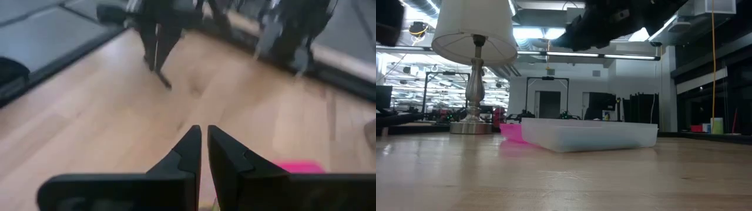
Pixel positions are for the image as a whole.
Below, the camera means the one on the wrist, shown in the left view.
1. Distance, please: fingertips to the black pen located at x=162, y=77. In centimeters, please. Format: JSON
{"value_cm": 27.0}
